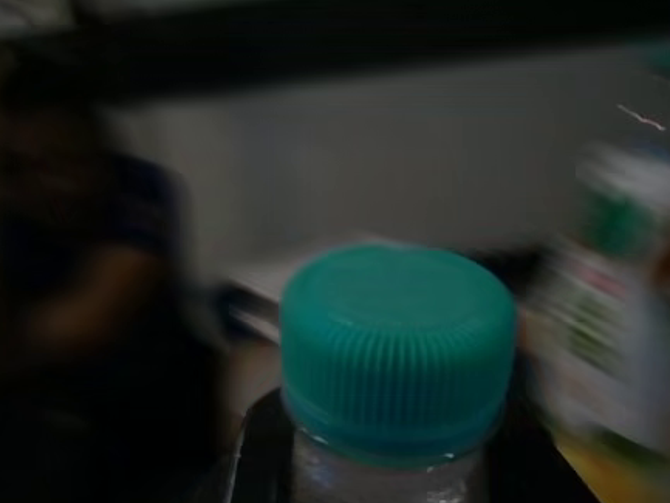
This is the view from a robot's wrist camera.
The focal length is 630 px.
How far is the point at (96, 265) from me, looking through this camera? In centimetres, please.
92.9 centimetres

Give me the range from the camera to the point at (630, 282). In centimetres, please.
28.9 centimetres

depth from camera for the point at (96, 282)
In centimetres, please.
92.2 centimetres

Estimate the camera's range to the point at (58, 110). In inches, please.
35.2 inches

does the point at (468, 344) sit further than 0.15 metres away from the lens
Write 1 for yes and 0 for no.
0

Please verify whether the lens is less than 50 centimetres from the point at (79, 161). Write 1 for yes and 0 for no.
0

